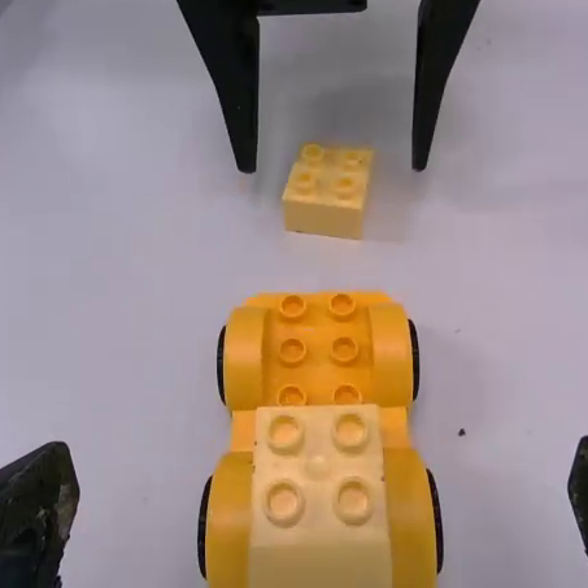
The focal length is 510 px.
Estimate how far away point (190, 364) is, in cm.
17.9
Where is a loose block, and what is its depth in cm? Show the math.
Pixel: (329, 192)
Opposite edges: (320, 234), (331, 146)
Size in pixels = √((331 − 320)² + (234 − 146)²) = 89 px
True size ≈ 3.7 cm
Distance from the camera = focal length × true size ÷ size in pixels = 510 × 3.7 ÷ 89 = 21.2 cm
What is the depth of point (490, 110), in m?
0.255
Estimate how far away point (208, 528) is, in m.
0.118
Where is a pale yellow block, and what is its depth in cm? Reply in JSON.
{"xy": [319, 484], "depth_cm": 11.8}
